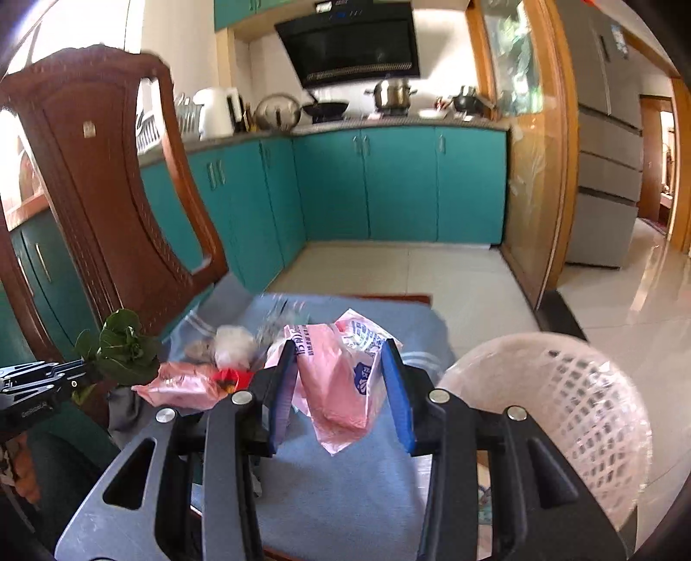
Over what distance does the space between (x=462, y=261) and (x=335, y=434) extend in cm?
147.4

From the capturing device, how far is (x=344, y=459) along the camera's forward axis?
218mm

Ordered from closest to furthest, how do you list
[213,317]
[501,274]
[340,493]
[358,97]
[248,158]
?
[340,493] < [213,317] < [248,158] < [501,274] < [358,97]

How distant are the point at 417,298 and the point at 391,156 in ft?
3.81

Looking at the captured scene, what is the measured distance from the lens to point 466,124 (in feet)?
3.75

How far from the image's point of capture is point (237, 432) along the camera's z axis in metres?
0.06

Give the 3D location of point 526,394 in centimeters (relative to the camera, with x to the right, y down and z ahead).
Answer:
(24.7, 15.2, 26.8)

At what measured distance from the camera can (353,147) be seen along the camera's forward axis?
137.0 centimetres

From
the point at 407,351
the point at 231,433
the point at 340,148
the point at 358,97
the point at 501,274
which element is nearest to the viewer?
the point at 231,433

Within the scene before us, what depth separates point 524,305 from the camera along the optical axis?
1.00 m

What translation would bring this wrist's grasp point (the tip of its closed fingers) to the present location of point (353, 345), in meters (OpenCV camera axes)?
(0.005, -0.004, 0.002)

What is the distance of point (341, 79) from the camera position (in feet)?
4.92

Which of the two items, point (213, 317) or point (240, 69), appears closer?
point (213, 317)

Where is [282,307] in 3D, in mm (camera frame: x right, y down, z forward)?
(-106, 47, 460)

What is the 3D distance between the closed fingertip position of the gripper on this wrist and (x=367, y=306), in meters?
0.30

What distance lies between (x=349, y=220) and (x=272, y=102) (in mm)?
998

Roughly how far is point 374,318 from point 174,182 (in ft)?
1.43

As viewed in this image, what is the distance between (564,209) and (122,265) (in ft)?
4.13

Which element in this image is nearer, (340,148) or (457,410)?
(457,410)

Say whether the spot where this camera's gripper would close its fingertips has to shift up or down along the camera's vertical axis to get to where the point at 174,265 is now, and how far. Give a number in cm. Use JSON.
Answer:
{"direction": "up", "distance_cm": 6.1}

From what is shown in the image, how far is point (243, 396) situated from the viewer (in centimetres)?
7.5

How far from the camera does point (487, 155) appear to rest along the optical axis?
119.4 centimetres

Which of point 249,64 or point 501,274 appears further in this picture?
point 249,64

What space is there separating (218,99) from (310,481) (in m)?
1.26

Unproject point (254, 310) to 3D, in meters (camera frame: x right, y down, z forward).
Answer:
(-0.162, 0.056, 0.470)

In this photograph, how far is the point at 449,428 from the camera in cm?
6.1

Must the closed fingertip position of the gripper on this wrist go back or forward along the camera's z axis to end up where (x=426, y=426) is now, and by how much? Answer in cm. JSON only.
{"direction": "back", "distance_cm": 6.2}
